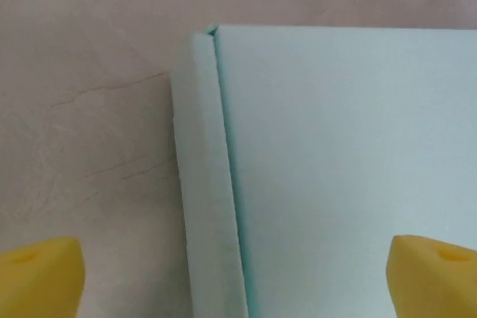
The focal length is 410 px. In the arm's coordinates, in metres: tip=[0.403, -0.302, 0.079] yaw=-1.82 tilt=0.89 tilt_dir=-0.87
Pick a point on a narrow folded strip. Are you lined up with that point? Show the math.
Narrow folded strip: at (202, 187)
Spot straight below the gripper: (198, 251)
Offset right in the image ≈ 0.004 m
Offset up in the image ≈ 0.017 m
Image right, in the arm's axes = (cos(yaw), sin(yaw)) = (cos(-1.82), sin(-1.82)) = (-0.247, -0.969)
Image up, in the arm's axes = (-sin(yaw), cos(yaw)) = (0.969, -0.247)
Move = offset right · image right + offset up · image up = 0.004 · (-0.247, -0.969) + 0.017 · (0.969, -0.247) = (0.015, -0.008) m
Goal = tip + move = (0.403, -0.302) + (0.015, -0.008) = (0.418, -0.310) m
Length of the move = √(0.015² + (-0.008)²) = 0.017 m
Lined up (within 0.02 m)? 0.017 < 0.02, so yes
